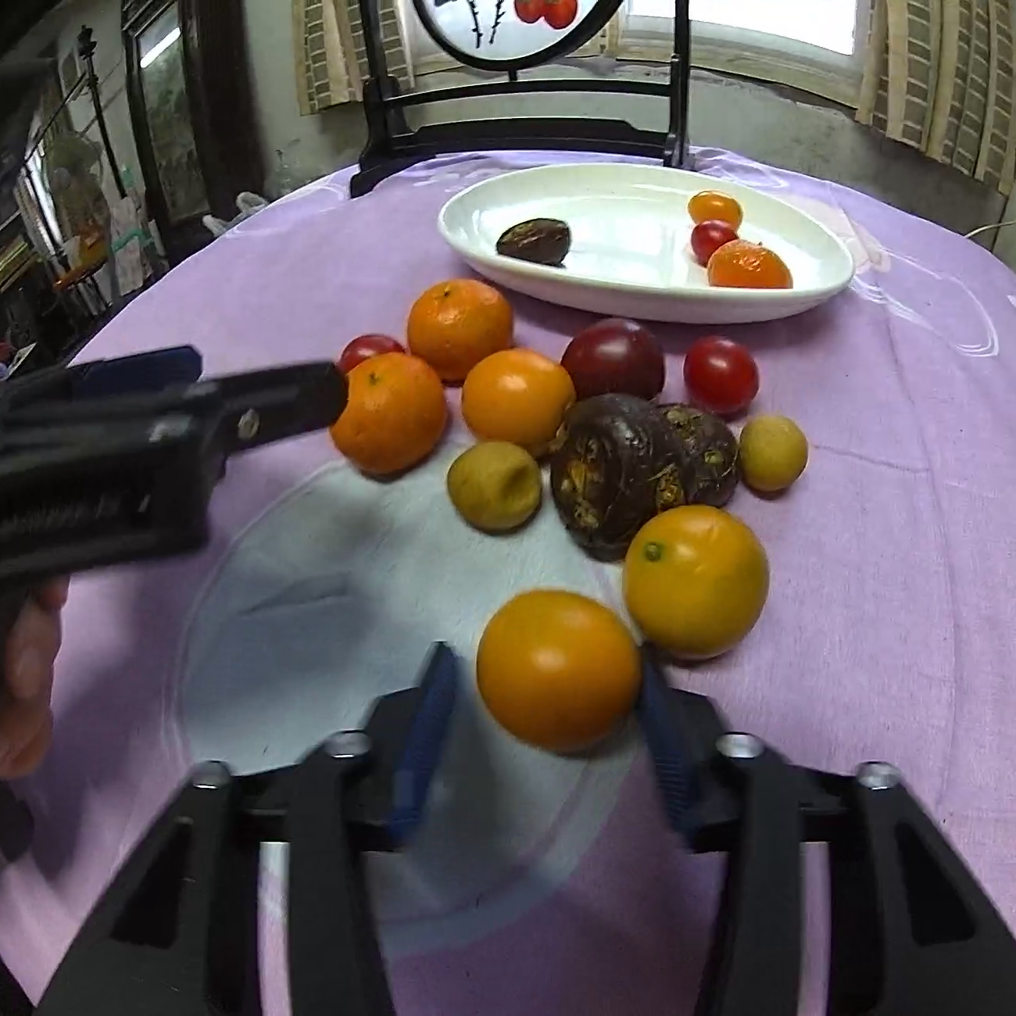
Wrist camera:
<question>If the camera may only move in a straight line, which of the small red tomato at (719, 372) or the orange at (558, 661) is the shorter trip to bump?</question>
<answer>The orange.</answer>
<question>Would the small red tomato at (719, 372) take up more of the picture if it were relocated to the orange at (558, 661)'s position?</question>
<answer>Yes.</answer>
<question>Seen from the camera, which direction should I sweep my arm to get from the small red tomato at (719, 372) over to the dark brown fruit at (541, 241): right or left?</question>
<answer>Left.</answer>
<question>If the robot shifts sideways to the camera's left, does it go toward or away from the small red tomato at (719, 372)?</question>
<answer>Away from.</answer>
